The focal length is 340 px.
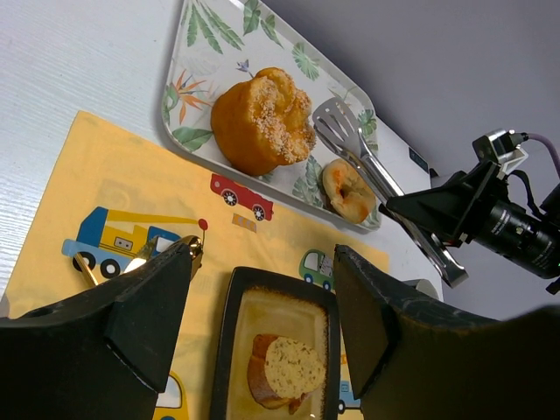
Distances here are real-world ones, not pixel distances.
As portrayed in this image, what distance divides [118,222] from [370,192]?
0.39 meters

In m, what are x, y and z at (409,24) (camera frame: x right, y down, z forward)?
(0.235, -0.323, 0.584)

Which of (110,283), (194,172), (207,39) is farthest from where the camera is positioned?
(207,39)

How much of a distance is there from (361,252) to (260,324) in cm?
26.8

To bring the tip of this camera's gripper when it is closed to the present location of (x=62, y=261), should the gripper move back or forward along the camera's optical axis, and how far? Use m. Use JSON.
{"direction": "forward", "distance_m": 0.139}

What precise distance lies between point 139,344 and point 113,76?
0.35 meters

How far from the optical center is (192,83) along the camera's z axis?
0.42 metres

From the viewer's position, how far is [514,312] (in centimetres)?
74.3

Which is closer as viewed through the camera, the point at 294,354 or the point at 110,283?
the point at 110,283

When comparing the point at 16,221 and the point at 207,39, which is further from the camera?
the point at 207,39

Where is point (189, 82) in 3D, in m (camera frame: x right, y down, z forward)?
(-0.103, -0.160, 0.420)

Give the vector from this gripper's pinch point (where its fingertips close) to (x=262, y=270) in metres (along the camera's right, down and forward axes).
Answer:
(-0.007, 0.051, 0.255)

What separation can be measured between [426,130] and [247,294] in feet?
2.12

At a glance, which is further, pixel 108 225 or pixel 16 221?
pixel 108 225

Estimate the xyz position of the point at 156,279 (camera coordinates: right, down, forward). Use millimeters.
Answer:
(-36, 20, 105)

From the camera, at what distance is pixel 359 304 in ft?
0.34

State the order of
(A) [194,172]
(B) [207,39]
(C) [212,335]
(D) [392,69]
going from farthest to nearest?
(D) [392,69] → (B) [207,39] → (A) [194,172] → (C) [212,335]

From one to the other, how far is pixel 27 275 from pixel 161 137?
0.614ft

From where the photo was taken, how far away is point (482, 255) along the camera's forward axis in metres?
0.82

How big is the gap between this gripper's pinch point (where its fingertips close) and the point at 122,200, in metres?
0.24

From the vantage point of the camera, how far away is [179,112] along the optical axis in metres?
0.40

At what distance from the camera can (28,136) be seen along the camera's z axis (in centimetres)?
29.3

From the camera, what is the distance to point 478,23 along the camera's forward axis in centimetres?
56.6

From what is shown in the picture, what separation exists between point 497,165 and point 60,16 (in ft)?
1.57

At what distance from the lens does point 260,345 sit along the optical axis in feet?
1.29

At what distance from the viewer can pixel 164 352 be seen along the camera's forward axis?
0.371ft

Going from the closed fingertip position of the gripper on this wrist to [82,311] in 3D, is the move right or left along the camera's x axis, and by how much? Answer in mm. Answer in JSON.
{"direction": "left", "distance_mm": 36}
